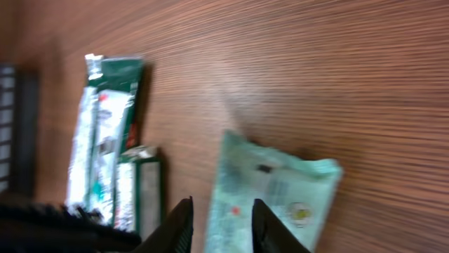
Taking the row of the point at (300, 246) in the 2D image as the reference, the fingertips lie above it.
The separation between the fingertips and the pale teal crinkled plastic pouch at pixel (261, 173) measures 4 cm.
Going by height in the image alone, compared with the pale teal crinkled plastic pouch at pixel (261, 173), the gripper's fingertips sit lower.
